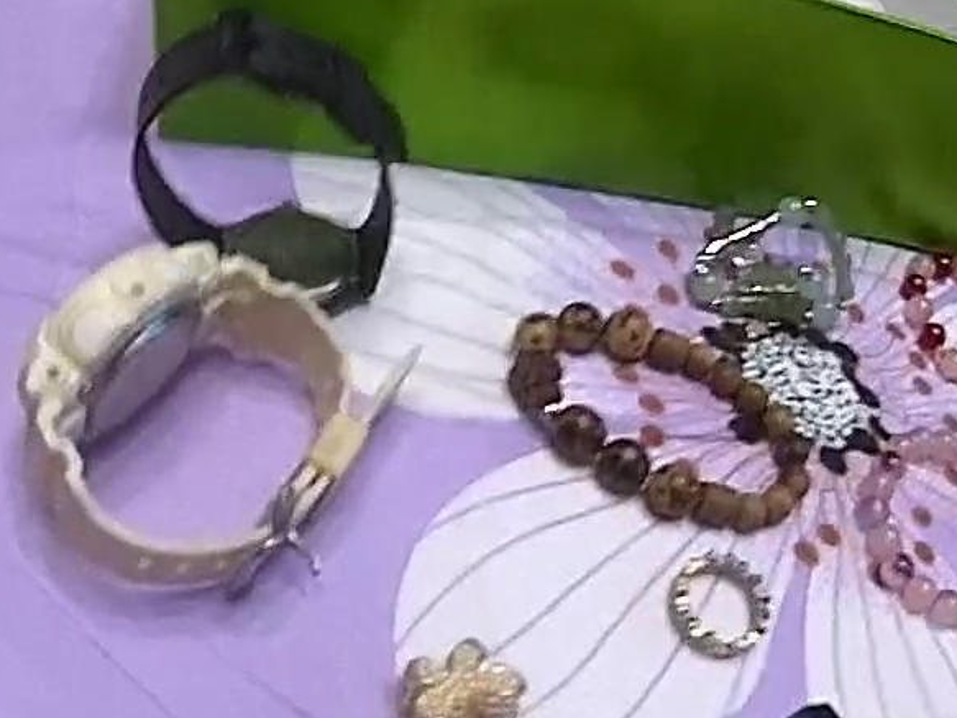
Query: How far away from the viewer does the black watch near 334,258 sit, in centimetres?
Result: 23.0 cm
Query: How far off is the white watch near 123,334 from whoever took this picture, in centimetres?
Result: 17.3 cm
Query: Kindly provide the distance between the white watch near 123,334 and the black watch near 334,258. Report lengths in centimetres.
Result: 7.1 cm
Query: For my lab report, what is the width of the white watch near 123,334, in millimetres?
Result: 60 mm
